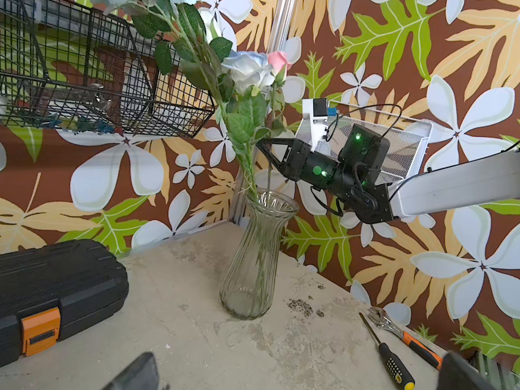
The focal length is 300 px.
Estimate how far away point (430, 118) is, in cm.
65.6
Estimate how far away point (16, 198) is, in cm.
44.3
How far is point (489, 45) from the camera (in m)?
0.587
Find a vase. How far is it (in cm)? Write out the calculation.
Location: (252, 275)
Endpoints: (239, 318), (275, 192)
Span in pixels = √((275 - 239)² + (318 - 192)²) = 131 px
Physical span ≈ 22.6 cm
Depth = focal length · physical span / span in pixels = 300 · 22.6 / 131 = 51.8 cm
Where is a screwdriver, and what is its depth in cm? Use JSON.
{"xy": [404, 381], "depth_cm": 50.2}
